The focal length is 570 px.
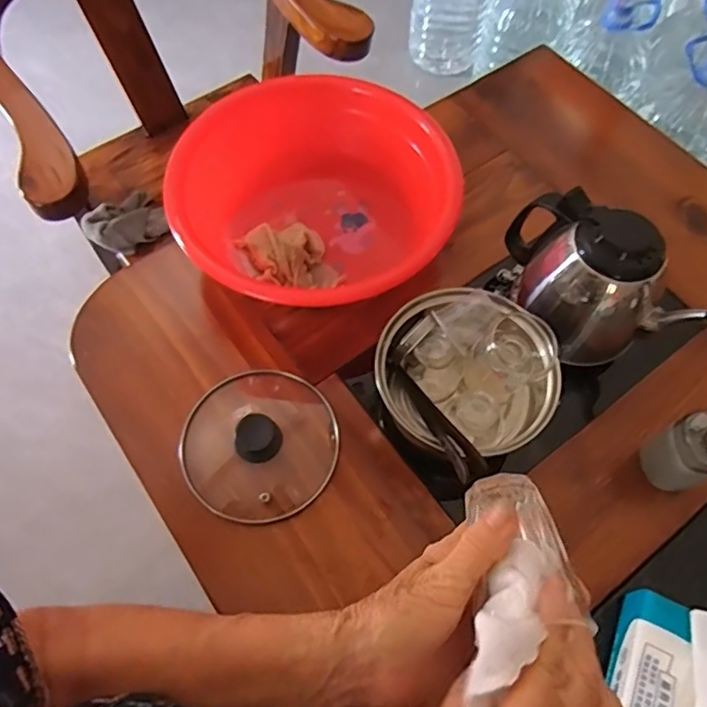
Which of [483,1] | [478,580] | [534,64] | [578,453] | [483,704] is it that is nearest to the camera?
[483,704]

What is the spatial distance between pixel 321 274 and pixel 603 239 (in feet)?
0.966

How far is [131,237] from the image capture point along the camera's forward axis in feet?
3.458

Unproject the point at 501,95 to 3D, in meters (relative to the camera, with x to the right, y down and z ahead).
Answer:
(0.203, -0.354, 0.780)

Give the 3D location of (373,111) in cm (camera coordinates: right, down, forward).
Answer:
(2.3, -27.7, 65.1)

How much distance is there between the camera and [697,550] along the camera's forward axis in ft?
1.734

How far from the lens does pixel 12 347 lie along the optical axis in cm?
142.0

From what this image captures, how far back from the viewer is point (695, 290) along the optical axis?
0.677 meters

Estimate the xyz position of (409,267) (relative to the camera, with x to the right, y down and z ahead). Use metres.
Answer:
(0.055, -0.085, 0.558)

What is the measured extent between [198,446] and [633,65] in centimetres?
138.2

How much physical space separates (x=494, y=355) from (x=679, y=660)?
279 millimetres

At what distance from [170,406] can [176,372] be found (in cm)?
3.6

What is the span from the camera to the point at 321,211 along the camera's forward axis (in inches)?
27.17

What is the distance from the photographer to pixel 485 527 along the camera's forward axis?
29.3 cm

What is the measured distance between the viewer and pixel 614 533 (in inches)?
21.09

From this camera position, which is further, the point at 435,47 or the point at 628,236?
the point at 435,47

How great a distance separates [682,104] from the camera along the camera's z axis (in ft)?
4.153

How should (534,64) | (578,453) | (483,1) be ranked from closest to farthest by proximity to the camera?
(578,453)
(534,64)
(483,1)

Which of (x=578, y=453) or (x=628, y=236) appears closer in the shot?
(x=628, y=236)

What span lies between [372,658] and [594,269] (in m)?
0.395

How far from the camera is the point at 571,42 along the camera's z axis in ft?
4.603

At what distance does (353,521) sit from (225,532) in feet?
0.399

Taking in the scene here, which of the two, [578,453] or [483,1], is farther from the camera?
[483,1]
